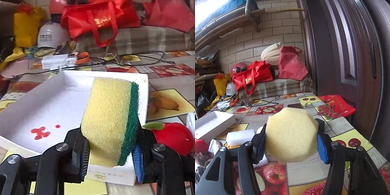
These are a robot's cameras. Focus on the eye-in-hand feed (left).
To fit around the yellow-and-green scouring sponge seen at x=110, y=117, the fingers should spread 2.9 cm.
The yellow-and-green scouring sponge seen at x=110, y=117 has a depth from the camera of 8.0 cm.
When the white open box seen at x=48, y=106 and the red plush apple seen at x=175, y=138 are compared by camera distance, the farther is the white open box.
